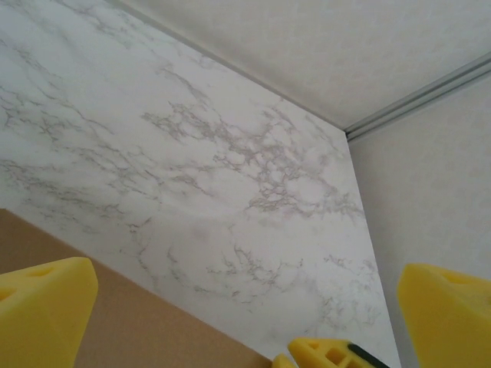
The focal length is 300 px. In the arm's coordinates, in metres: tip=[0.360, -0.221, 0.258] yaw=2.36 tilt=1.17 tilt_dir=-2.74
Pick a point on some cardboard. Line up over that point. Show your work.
Cardboard: at (135, 330)
Spot straight below the gripper: (129, 301)
Offset right in the picture ≈ 0.005 m
Offset up in the picture ≈ -0.012 m
Picture right, in the arm's axes = (cos(yaw), sin(yaw)) = (cos(2.36), sin(2.36)) = (-0.710, 0.704)
Picture up, in the arm's axes = (-sin(yaw), cos(yaw)) = (-0.704, -0.710)
Move = offset right × picture right + offset up × picture up = 0.005 × (-0.710, 0.704) + (-0.012) × (-0.704, -0.710) = (0.005, 0.012) m
New position = tip + move = (0.360, -0.221) + (0.005, 0.012) = (0.365, -0.209) m
Length of the move = √(0.005² + 0.012²) = 0.013 m
Lined up to begin with (within 0.02 m)? 0.013 < 0.02, so yes
